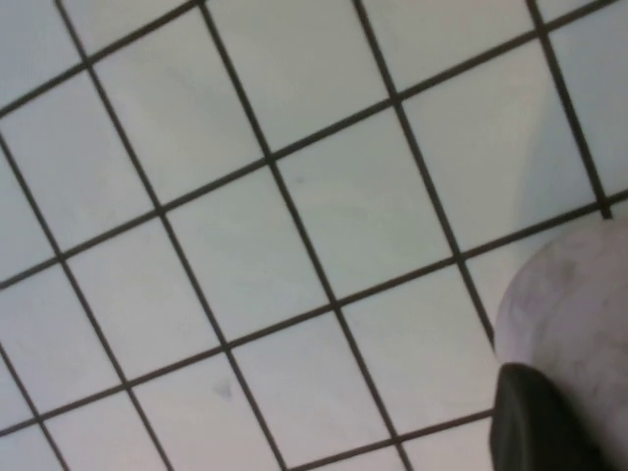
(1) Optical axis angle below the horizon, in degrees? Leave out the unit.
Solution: 74
